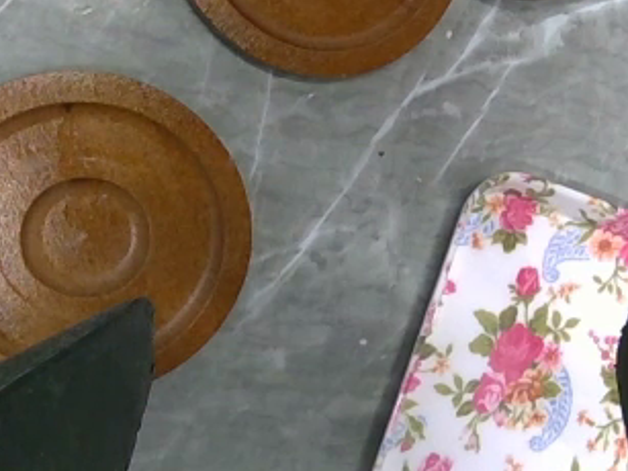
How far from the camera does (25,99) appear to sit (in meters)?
0.26

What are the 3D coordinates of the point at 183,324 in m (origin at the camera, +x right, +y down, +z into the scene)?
(-0.045, 0.031, 0.292)

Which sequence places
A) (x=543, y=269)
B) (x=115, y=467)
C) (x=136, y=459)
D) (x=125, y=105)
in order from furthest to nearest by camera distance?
(x=543, y=269)
(x=136, y=459)
(x=125, y=105)
(x=115, y=467)

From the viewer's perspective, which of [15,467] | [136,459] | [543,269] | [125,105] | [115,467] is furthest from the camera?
[543,269]

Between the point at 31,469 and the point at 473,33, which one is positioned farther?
the point at 473,33

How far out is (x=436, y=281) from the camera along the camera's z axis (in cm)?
32.5

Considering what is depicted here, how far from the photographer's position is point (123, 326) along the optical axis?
140mm

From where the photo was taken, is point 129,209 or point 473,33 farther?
point 473,33

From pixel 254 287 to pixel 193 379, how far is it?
41 millimetres

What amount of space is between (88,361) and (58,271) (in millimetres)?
162

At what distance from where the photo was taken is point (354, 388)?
1.064ft

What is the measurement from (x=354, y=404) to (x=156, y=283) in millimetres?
96

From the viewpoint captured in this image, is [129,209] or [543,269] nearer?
[129,209]

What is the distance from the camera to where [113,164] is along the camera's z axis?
276 mm

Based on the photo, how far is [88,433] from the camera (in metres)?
0.12

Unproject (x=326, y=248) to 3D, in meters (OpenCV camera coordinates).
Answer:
(0.005, 0.005, 0.311)

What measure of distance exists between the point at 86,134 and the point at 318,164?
0.08 m

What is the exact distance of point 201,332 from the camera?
29.4 cm

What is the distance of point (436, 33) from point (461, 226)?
0.08m

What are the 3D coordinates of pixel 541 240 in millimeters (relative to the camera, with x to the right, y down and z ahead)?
(97, 2, 334)

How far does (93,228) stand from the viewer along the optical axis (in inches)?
11.03

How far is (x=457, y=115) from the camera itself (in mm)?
317

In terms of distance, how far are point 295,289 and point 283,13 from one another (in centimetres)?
10.2
